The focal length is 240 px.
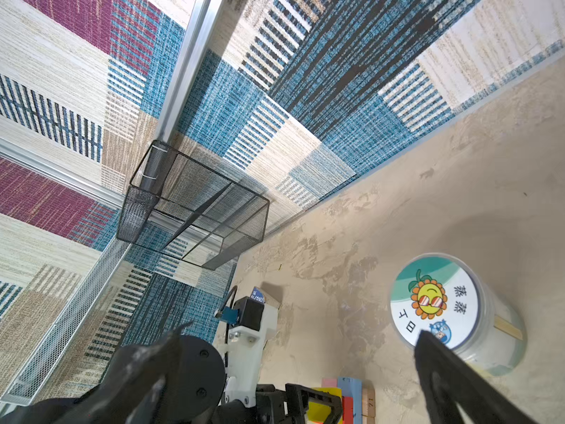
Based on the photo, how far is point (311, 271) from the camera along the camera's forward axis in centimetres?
51.0

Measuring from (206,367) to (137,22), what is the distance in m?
0.482

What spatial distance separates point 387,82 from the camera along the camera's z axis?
0.383 metres

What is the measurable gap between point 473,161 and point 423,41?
178mm

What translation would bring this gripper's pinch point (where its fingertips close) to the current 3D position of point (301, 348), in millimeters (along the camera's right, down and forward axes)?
(29, 182, 340)

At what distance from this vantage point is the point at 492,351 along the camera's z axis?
0.175m

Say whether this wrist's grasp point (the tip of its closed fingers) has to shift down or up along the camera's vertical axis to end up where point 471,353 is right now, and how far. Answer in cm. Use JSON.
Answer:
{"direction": "down", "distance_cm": 4.9}

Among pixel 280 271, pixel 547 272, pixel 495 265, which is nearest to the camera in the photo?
pixel 547 272

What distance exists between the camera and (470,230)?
0.275 meters

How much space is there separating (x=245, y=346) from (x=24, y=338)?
28.18 inches

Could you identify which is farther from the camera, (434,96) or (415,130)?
(415,130)

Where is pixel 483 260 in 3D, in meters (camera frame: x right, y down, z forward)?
(0.224, 0.050, 0.250)

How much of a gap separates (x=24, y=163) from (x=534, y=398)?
1.142 m

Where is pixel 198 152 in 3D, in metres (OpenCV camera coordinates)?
(-0.208, -0.141, 0.614)

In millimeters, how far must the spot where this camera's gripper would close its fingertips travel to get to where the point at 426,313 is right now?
159

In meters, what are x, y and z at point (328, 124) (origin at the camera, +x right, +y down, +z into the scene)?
(0.094, -0.164, 0.470)

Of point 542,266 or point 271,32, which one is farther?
point 271,32

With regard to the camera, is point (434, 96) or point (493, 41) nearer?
point (493, 41)

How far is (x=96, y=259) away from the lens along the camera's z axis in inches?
30.16

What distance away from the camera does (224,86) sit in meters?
0.458

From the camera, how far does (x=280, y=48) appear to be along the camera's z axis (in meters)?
0.386

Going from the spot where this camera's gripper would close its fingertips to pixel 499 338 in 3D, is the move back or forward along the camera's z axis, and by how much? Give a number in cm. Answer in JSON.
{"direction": "forward", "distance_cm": 8.0}

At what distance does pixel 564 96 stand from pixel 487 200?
0.137 m

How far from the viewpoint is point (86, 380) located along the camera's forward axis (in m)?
0.665

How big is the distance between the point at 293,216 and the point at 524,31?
564 mm

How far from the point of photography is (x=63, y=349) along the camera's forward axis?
0.634 metres

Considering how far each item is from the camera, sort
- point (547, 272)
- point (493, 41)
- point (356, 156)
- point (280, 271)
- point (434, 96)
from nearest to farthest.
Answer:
point (547, 272), point (493, 41), point (434, 96), point (356, 156), point (280, 271)
